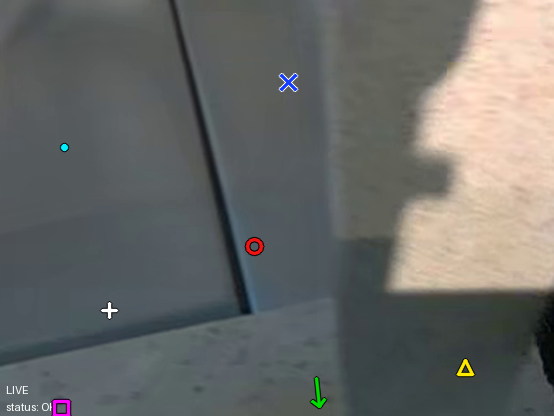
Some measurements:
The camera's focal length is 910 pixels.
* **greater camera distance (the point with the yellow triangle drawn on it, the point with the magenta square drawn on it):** point with the magenta square drawn on it
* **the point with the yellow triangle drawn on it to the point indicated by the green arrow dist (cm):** 3.2
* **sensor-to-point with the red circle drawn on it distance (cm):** 23.2
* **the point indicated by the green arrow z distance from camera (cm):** 14.8
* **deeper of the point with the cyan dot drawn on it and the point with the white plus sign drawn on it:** point with the cyan dot drawn on it
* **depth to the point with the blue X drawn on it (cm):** 31.7
